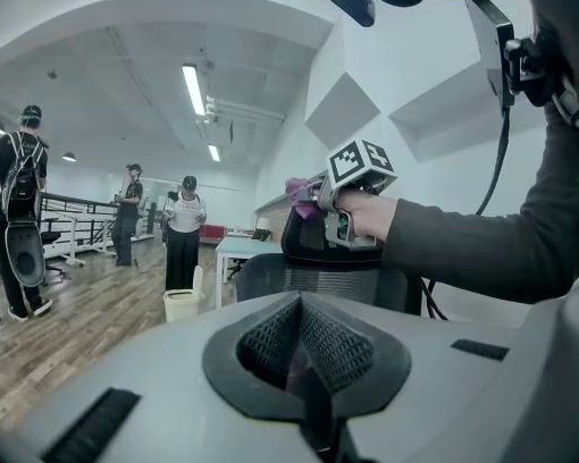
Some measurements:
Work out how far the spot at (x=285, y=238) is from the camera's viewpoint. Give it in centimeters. 38.0 cm.
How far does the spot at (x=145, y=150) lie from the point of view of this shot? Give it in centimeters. 404.0 cm.
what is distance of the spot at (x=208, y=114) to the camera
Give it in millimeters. 2486 mm.
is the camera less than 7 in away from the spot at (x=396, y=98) No.
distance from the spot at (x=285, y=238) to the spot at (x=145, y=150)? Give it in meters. 6.223 m.
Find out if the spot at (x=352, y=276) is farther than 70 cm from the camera No.
